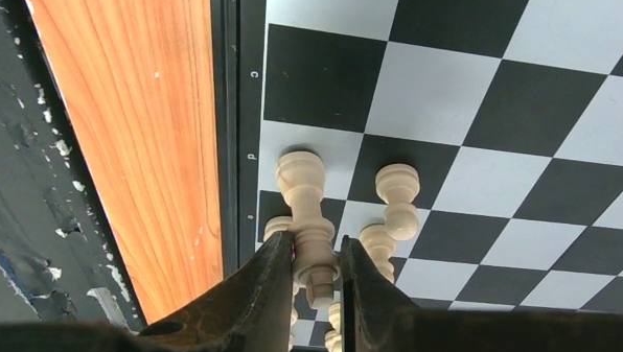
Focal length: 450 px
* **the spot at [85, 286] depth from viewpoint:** 280 mm
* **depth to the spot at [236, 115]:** 153 mm
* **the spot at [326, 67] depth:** 139 mm
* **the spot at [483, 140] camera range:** 156 mm
